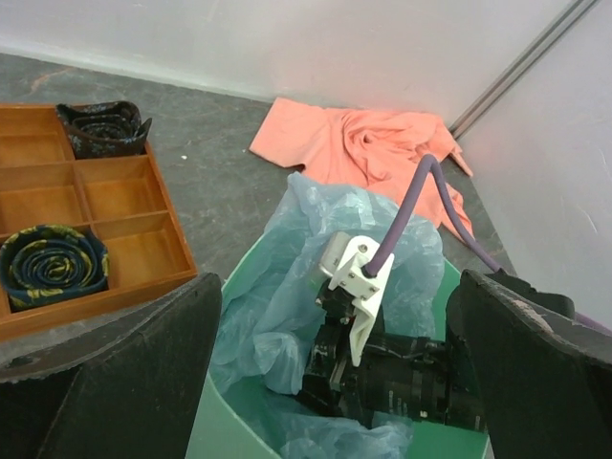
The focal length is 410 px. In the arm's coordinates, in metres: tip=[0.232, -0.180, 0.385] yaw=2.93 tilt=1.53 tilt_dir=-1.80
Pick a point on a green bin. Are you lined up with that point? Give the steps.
Green bin: pixel (223, 437)
Where the gripper would land if lowered straight down: (164, 447)
Error right in the image ≈ 0.000 m
Error up in the image ≈ -0.029 m (as if seen from straight overhead; perspective puts the point's pixel above the landing spot)
Image right, in the arm's axes = (cos(yaw), sin(yaw)) = (cos(2.93), sin(2.93)) = (-0.978, 0.210)
Image up, in the arm's axes = (-sin(yaw), cos(yaw)) = (-0.210, -0.978)
Move = error right × image right + error up × image up = 0.000 × (-0.978, 0.210) + (-0.029) × (-0.210, -0.978) = (0.006, 0.028) m
Target = tip + move = (0.232, -0.180) + (0.006, 0.028) = (0.238, -0.152) m
Distance to move = √(0.006² + 0.028²) = 0.029 m
Lined up (within 0.02 m)? 0.029 ≥ 0.02, so no
